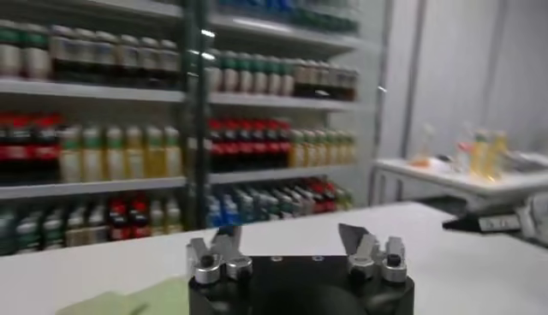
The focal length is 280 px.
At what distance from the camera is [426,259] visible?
510 millimetres

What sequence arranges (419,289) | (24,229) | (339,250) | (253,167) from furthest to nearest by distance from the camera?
(253,167) > (24,229) > (339,250) > (419,289)

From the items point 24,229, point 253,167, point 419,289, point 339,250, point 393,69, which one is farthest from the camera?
point 393,69

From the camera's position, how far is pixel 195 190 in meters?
1.153

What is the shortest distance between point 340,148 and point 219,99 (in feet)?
2.377

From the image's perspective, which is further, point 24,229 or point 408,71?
point 408,71

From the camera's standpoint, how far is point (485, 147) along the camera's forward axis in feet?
3.813

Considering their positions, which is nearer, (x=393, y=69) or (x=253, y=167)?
(x=253, y=167)

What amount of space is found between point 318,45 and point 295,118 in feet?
1.495

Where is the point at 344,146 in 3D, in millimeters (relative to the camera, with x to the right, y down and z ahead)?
(398, -86, 1597)

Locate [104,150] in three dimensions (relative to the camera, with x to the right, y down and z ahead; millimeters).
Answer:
(-666, -46, 1098)

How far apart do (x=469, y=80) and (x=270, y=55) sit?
97.48 inches

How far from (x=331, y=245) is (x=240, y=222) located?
2.953ft

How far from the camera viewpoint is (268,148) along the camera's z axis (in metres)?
1.386

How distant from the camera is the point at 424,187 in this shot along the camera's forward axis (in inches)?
49.48

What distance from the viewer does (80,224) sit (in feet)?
3.530

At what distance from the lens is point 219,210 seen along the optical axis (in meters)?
1.334

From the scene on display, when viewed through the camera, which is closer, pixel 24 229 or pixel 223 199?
pixel 24 229

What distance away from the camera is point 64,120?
4.089 ft

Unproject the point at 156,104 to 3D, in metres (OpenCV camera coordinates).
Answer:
(-0.583, -0.287, 1.392)

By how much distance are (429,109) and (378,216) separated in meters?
2.513

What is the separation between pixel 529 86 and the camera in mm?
3429

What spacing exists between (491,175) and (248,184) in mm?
1138
